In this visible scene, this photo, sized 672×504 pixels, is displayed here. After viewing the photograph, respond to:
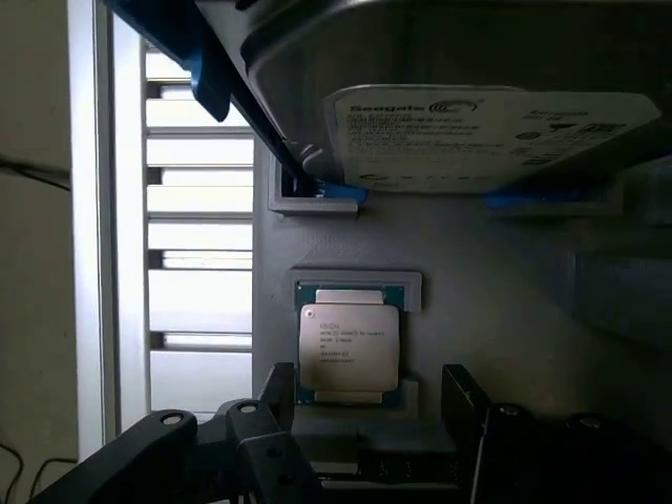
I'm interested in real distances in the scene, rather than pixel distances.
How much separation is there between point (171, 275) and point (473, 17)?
0.183 meters

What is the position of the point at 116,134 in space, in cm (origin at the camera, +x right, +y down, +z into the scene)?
(-10.5, -5.8, 19.6)

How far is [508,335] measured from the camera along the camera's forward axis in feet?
0.607

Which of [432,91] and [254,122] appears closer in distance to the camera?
[432,91]

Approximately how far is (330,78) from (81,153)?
7.11 inches

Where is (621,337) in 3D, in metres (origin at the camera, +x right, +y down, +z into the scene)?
(0.127, 0.036, 0.182)

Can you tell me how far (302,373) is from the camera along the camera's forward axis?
0.175 metres

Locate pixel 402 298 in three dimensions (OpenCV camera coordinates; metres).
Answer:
(0.029, 0.018, 0.176)

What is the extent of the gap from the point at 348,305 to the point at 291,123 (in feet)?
0.337

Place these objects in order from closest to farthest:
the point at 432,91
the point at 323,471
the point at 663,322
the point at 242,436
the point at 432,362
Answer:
the point at 432,91
the point at 242,436
the point at 663,322
the point at 323,471
the point at 432,362

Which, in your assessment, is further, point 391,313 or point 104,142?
point 104,142

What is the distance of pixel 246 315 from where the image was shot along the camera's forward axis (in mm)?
196

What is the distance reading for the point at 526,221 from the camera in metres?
0.182

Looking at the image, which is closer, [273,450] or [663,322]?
[273,450]

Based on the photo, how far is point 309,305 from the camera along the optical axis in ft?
0.573

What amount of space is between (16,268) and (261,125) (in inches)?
49.97

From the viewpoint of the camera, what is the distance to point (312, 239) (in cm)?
18.6

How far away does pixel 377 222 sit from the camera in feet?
0.607

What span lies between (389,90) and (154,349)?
18.2cm

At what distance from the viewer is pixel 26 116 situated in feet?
3.405

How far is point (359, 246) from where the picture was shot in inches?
7.31

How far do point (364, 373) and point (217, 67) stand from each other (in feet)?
0.459

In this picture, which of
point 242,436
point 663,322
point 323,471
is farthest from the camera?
point 323,471
